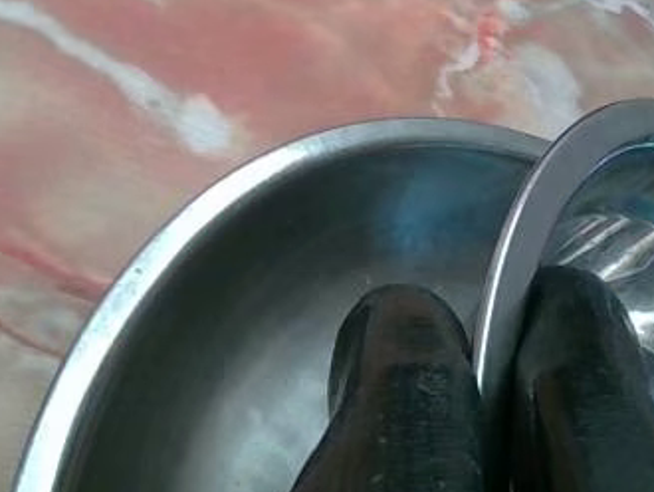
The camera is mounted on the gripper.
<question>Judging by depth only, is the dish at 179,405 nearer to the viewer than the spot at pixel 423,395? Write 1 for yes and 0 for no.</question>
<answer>0</answer>
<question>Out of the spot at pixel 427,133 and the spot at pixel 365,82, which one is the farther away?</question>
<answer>The spot at pixel 365,82 is further away.</answer>
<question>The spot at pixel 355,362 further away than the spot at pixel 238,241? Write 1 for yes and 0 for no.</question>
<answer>0</answer>
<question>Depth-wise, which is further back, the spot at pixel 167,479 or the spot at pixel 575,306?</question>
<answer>The spot at pixel 167,479 is the more distant one.</answer>
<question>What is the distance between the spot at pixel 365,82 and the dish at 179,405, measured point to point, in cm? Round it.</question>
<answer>Just about 12 centimetres.</answer>
